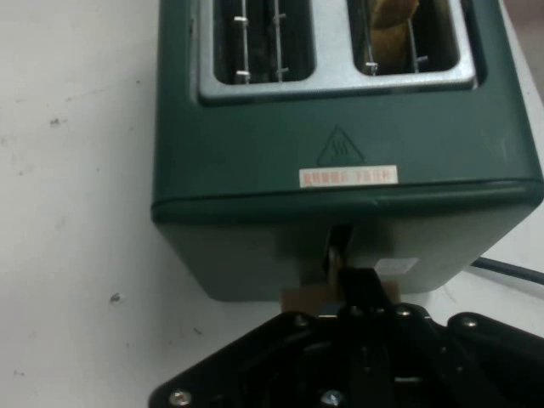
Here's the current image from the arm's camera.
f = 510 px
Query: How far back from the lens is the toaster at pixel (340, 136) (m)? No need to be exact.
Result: 0.17 metres
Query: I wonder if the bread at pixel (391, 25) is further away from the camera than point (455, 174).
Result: yes
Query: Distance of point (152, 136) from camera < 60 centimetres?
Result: yes
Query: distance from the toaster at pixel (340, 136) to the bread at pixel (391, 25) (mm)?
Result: 58 millimetres
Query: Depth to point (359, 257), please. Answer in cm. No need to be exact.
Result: 21 centimetres
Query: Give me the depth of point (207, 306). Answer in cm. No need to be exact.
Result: 31 centimetres
